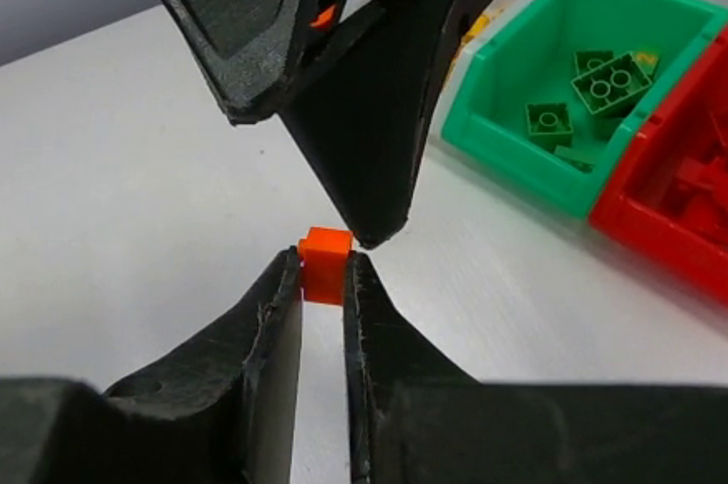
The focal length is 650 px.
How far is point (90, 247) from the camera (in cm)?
50.2
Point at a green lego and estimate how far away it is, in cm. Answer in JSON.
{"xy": [549, 123], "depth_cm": 49.2}
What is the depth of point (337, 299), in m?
0.147
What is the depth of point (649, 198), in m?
0.442
